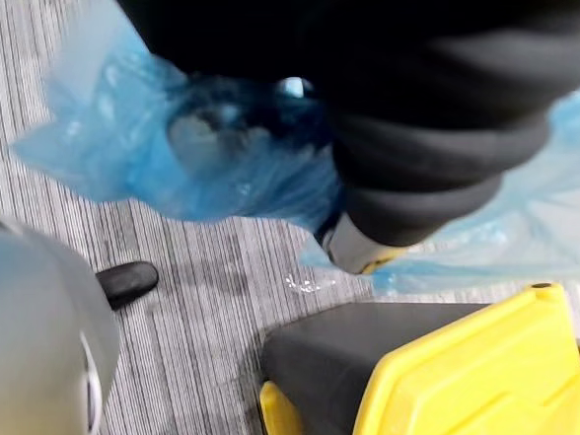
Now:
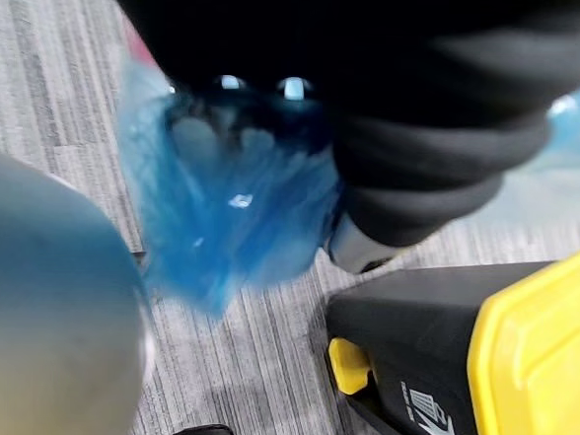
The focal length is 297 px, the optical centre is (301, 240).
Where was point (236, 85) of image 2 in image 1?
moved
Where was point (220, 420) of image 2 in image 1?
out of view
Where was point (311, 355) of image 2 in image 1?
[240, 403]
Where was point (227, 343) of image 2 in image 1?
[135, 391]
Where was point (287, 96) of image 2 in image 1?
moved
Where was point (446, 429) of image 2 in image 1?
out of view
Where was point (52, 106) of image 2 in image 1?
out of view
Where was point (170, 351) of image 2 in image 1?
hidden
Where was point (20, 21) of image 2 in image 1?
out of view
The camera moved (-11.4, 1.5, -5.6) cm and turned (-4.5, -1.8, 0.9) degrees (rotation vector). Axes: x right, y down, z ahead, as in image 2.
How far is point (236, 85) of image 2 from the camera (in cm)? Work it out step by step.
Match in image 1: it moved, so can't triangulate
Depth ≈ 7.8 cm
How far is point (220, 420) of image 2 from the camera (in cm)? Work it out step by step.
Match in image 1: out of view, so can't triangulate
Depth ≈ 56.5 cm
